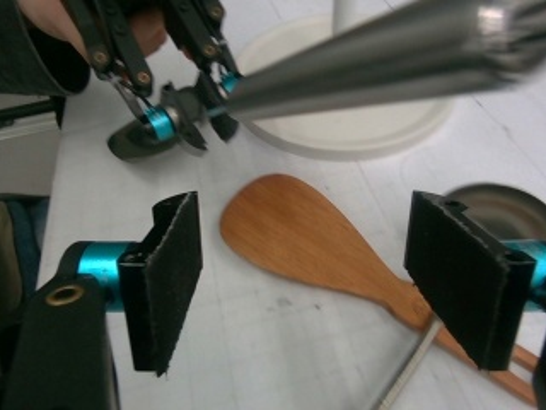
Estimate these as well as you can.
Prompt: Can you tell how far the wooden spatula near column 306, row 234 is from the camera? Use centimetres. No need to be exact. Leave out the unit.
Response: 25

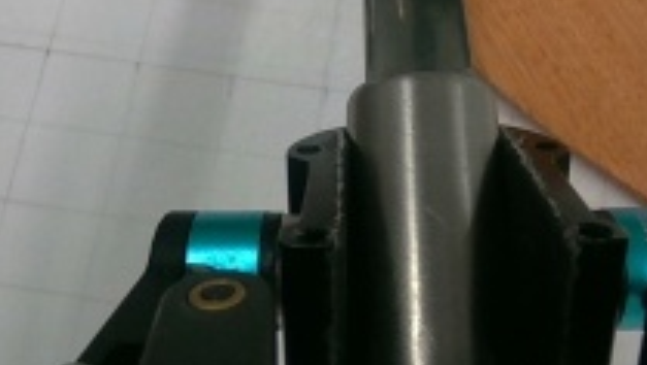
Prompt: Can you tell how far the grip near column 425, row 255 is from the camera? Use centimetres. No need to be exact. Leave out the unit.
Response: 9

